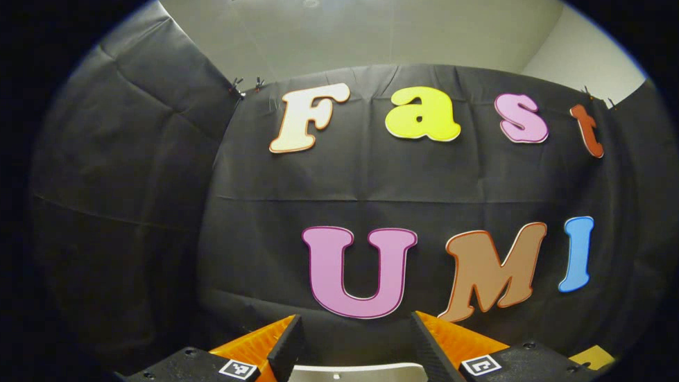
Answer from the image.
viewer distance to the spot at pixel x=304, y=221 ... 62.3 centimetres.
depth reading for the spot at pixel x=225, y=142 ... 77.1 centimetres.
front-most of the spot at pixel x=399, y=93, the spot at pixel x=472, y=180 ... The spot at pixel x=472, y=180.
